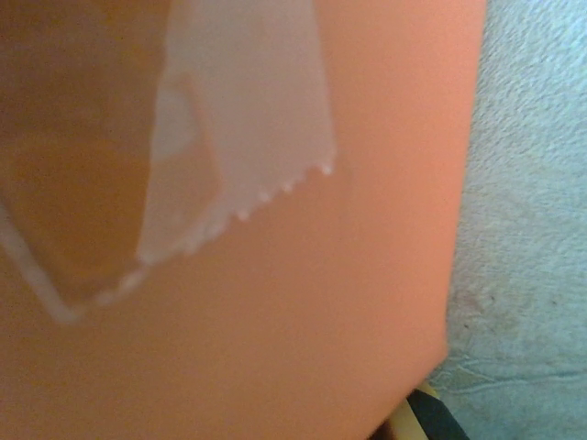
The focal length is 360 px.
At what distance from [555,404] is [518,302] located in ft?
0.06

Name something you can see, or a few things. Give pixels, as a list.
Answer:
- paper (348, 275)

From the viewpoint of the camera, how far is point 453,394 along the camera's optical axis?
0.07 meters

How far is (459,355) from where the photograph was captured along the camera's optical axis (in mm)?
67

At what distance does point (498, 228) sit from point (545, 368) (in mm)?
24

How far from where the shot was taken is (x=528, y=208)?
0.06m

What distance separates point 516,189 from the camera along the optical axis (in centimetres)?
5.7

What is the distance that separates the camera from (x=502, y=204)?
0.192 ft

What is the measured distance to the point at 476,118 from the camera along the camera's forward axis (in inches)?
2.32

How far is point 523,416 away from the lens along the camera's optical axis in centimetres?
6.2

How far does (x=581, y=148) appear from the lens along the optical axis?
5.1 cm

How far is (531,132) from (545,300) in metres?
0.03

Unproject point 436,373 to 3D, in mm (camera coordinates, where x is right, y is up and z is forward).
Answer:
(28, -31, 70)

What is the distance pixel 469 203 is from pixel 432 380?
36mm

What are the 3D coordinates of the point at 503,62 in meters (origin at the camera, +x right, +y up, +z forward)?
(0.033, 0.024, 0.055)
